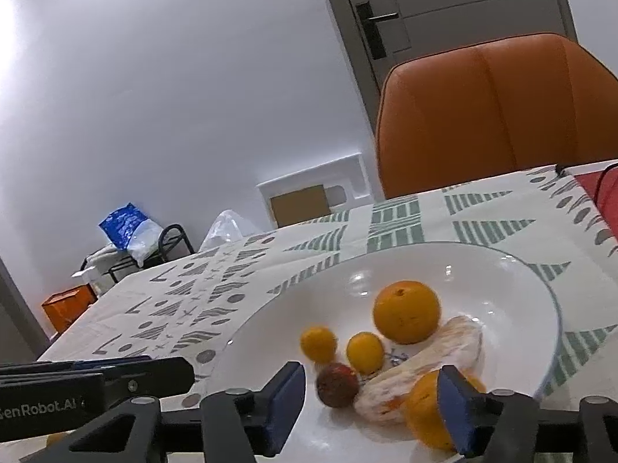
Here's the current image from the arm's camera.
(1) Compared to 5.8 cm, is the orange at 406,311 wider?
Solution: No.
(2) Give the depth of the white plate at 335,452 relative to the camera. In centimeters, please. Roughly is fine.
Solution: 21 cm.
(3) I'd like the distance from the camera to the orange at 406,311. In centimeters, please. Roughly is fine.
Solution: 26 cm.
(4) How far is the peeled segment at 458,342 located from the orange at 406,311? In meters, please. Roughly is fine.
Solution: 0.04 m.
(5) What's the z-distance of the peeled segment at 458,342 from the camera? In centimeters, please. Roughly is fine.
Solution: 23 cm.
